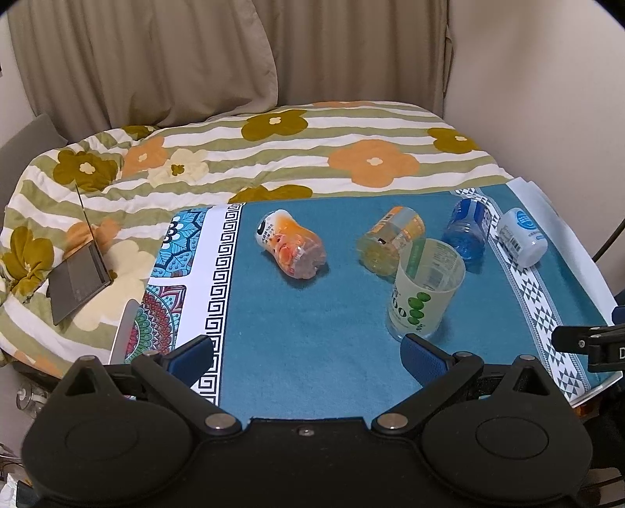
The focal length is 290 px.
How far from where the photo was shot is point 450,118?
49.25 inches

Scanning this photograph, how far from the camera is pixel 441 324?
322 millimetres

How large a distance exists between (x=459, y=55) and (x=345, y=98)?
25.95 inches

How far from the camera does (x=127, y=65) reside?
0.968 m

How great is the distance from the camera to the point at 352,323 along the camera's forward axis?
1.093 feet

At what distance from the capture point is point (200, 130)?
109.2 centimetres

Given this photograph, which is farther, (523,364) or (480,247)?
(480,247)

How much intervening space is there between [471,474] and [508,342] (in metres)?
0.341

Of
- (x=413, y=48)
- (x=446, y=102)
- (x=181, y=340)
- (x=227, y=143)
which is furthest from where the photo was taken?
(x=446, y=102)

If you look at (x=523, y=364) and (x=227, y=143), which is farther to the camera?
(x=227, y=143)

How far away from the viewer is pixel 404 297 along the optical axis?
0.841ft

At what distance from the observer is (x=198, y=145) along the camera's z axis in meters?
1.031

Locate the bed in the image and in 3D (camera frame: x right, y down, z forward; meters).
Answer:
(352, 156), at (0.144, -0.369, 0.897)

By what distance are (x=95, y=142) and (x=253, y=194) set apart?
100.5 centimetres

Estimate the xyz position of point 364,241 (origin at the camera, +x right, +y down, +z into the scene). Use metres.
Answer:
(0.068, -0.035, 0.350)

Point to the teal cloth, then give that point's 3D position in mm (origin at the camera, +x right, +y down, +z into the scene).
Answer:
[313,332], at (6, 72, 329)

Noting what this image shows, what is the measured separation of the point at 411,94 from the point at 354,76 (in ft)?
1.113

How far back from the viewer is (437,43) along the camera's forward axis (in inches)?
40.31

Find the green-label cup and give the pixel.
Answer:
(428, 287)

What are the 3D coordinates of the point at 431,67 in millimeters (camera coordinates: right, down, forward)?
(654, -1067, 1164)
